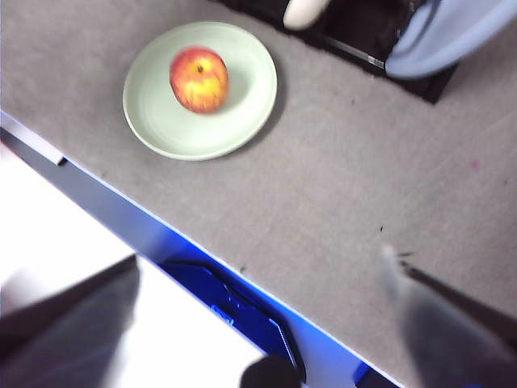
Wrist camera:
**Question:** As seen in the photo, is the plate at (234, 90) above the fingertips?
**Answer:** yes

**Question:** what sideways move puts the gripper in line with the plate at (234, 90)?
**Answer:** 1.5 inches to the left

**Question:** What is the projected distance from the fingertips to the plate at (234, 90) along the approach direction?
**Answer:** 15.2 inches

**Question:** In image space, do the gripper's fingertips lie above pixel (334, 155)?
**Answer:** no

